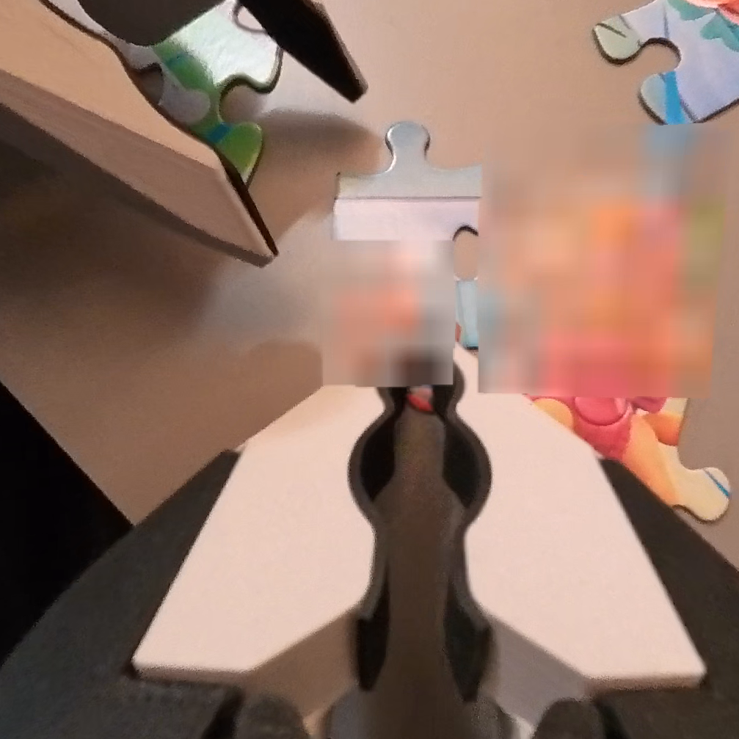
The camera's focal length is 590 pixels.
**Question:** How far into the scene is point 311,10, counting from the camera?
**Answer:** 0.150 m.

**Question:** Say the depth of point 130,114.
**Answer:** 0.120 m.

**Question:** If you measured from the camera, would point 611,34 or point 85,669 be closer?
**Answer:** Point 85,669.

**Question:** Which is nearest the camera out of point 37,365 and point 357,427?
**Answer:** Point 357,427.

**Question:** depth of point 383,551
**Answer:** 0.077 m.

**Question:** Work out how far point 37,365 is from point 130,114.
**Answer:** 0.080 m.

